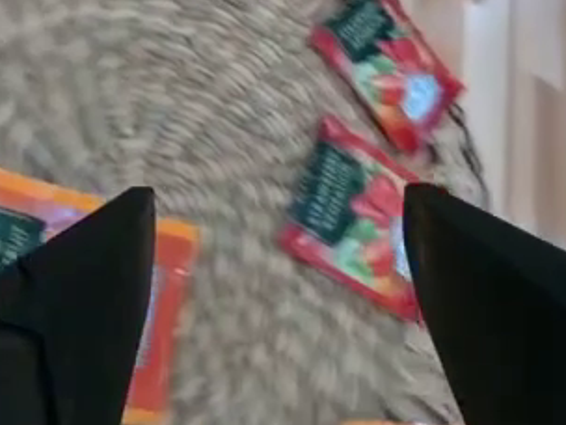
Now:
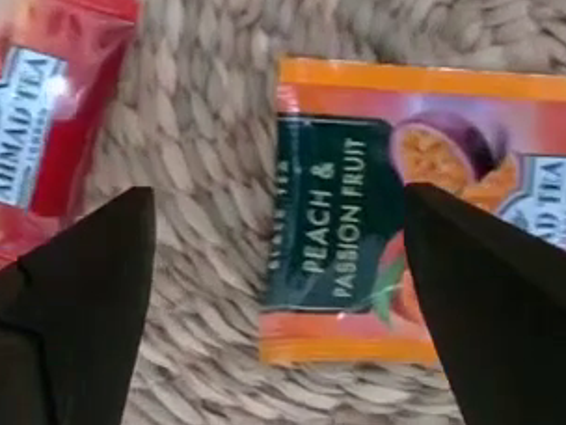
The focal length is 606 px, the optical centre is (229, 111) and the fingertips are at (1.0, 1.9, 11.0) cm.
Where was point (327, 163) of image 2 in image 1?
out of view
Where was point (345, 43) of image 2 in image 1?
[27, 169]
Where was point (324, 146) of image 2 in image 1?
out of view
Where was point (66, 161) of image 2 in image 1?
out of view
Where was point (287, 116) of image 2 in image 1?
out of view
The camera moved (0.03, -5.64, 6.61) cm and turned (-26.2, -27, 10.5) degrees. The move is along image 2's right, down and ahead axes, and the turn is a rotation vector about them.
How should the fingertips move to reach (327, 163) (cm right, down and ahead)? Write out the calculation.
Same point in image 1: out of view, so can't triangulate
Estimated depth ≈ 13.2 cm
Right of the camera = (x − centre x) × depth ÷ focal length = (327 − 229) × 13.2 ÷ 606 = 2.1 cm
Down from the camera = (y − centre y) × depth ÷ focal length = (163 − 111) × 13.2 ÷ 606 = 1.1 cm
Offset = (right, down, depth) − fingertips = (2.1, 1.1, 13.2) − (1.0, 1.9, 11.0) = (1.1, -0.8, 2.2) cm
Between the fingers? no
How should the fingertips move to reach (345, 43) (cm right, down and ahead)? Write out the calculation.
Same point in image 1: (27, 169)
Lens distortion: small
Corrected for the turn = (27, 169) rotated by (26.2, 27, -10.5) degrees = (308, -108)
Parallax in y = -108 − 43 = -151 px
Pixels from centre = -108 − 111 = -219 px
Depth = (focal length × move down − pixels from centre × move ahead) ÷ parallax = (606 × (-5.64) − (-219) × 6.61) ÷ (-151) = (-3417.84 − (-1447.59)) ÷ (-151) = -1970.25 ÷ (-151) = 13.0 cm
Right of the camera = (x − centre x) × depth ÷ focal length = (345 − 229) × 13.0 ÷ 606 = 2.5 cm
Down from the camera = (y − centre y) × depth ÷ focal length = (43 − 111) × 13.0 ÷ 606 = -1.5 cm
Offset = (right, down, depth) − fingertips = (2.5, -1.5, 13.0) − (1.0, 1.9, 11.0) = (1.5, -3.4, 2.0) cm
Between the fingers? no
